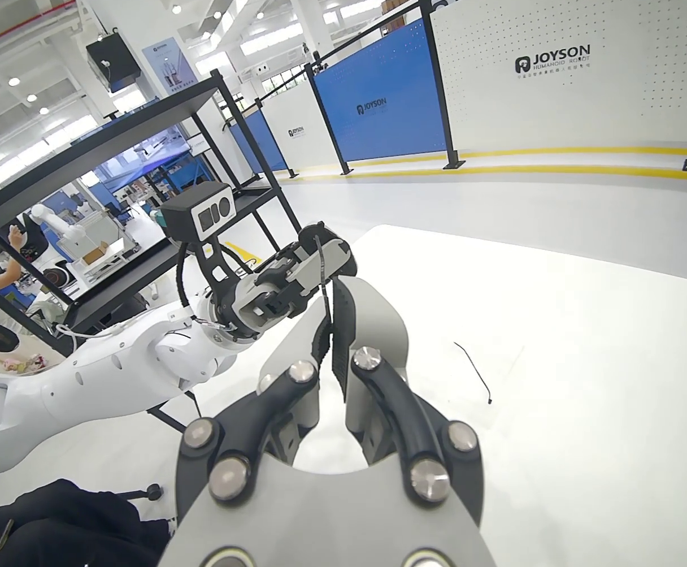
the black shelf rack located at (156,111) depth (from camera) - 70 cm
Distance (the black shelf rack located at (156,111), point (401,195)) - 205 cm
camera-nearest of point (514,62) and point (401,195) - Point (514,62)
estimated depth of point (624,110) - 148 cm
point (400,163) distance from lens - 307 cm
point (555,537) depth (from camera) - 21 cm
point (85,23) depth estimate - 316 cm
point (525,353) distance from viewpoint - 34 cm
